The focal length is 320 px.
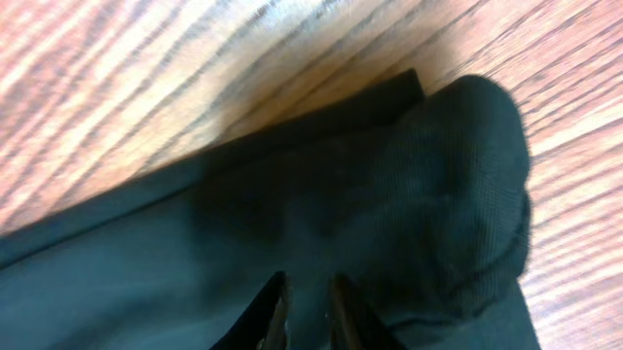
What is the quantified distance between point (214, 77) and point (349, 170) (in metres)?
0.06

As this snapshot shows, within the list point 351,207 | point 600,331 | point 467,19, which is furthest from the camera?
point 600,331

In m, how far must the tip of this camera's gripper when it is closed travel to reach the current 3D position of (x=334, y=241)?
0.03

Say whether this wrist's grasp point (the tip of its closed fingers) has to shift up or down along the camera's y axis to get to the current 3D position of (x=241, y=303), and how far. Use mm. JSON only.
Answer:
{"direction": "down", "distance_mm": 21}

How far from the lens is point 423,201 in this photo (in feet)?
0.38

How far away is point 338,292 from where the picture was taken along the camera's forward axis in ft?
0.26

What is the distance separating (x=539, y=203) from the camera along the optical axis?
11.9 centimetres

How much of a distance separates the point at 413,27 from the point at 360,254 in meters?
0.08

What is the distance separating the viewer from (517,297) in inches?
5.18

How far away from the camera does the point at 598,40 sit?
9.8 centimetres

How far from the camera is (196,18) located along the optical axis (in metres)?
0.10

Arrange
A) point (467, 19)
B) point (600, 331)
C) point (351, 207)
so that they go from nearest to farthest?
point (467, 19) < point (351, 207) < point (600, 331)

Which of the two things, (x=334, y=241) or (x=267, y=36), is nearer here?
(x=267, y=36)

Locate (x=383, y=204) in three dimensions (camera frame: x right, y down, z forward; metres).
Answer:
(0.028, 0.012, 0.118)

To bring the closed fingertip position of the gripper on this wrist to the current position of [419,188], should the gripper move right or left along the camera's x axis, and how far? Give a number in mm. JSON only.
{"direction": "right", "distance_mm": 40}

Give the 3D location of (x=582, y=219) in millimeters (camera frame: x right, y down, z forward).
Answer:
(106, 18, 120)

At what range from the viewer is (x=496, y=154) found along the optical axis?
4.17 inches

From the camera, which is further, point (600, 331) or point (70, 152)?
point (600, 331)

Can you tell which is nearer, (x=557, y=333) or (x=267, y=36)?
(x=267, y=36)

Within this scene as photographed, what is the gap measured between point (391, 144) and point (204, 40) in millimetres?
71

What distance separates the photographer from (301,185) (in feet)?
0.38

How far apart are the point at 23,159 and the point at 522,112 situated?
0.600ft

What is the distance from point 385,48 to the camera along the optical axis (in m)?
0.10

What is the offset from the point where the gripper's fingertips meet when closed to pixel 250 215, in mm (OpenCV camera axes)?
(-22, -19, 27)

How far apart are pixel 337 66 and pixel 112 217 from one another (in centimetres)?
10.6

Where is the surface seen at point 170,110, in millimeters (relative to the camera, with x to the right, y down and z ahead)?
(-48, -22, 111)

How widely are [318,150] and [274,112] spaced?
0.02 meters
